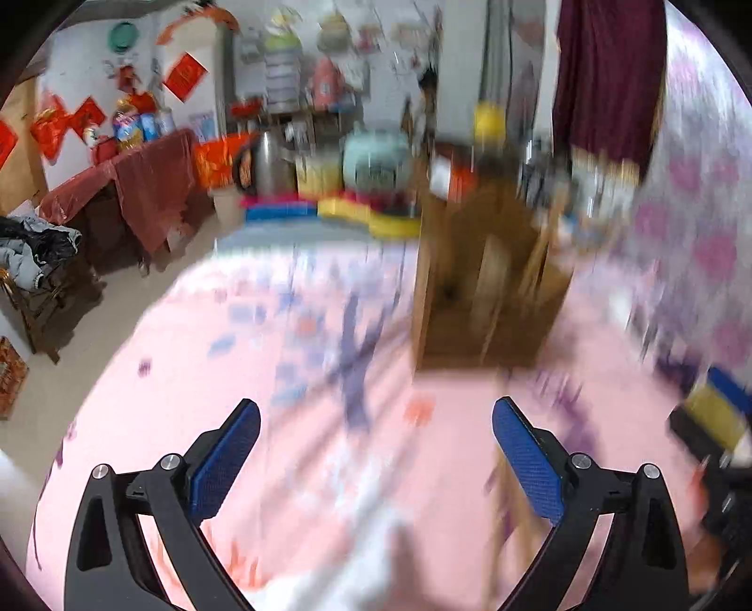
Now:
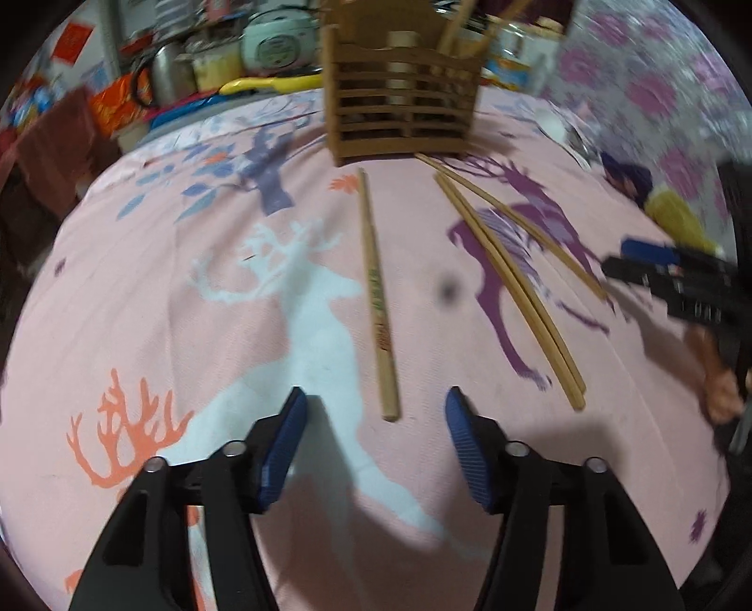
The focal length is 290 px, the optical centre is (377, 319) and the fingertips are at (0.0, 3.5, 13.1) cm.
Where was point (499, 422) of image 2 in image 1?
out of view
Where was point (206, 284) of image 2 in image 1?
[293, 486]
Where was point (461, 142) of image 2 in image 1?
[530, 356]
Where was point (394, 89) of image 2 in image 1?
[479, 318]
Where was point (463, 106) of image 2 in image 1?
[538, 329]
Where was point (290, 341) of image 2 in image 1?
[351, 556]
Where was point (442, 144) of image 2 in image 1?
[513, 361]
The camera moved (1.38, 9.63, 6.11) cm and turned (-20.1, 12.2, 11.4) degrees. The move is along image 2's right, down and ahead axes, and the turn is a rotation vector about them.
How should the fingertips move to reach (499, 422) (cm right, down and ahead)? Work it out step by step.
In image 1: out of view, so can't triangulate
Depth by eye ≈ 12.1 cm
Right of the camera ≈ 5.7 cm
Down from the camera ≈ 4.8 cm
From the fingertips = (right, down, depth) − fingertips = (5.7, 4.8, 12.1) − (0.0, 3.5, 13.1) = (5.7, 1.3, -1.0) cm
Between the fingers? no
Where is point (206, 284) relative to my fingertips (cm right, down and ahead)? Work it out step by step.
In image 1: (293, 486)
Lens distortion: too large to triangulate
Depth by eye ≈ 15.1 cm
Right of the camera ≈ -10.3 cm
Down from the camera ≈ -2.1 cm
From the fingertips = (right, down, depth) − fingertips = (-10.3, -2.1, 15.1) − (0.0, 3.5, 13.1) = (-10.3, -5.6, 2.0) cm
Between the fingers? no
